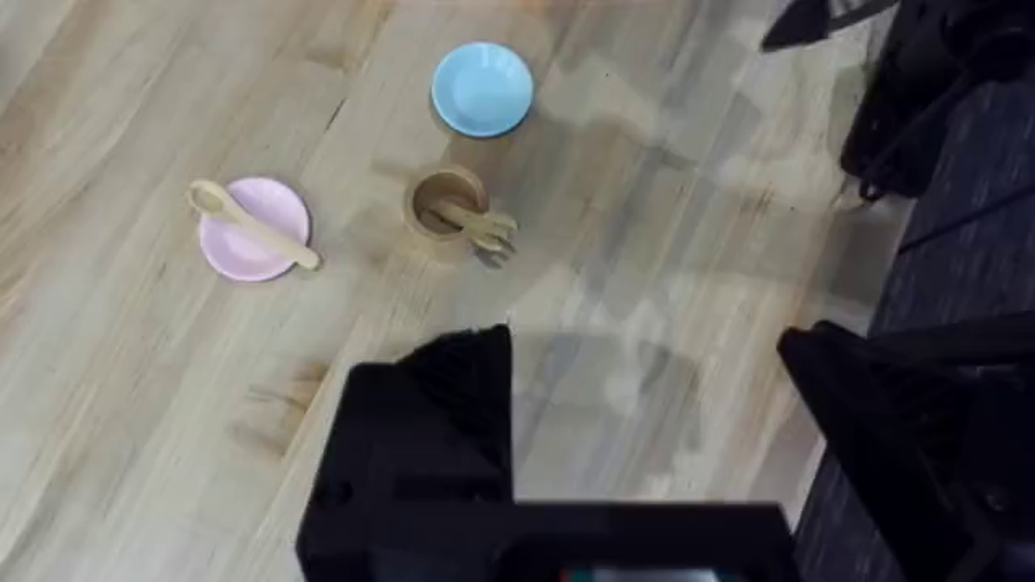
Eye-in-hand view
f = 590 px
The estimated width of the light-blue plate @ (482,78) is 8 cm.
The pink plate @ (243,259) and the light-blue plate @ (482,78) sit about 23 cm from each other.
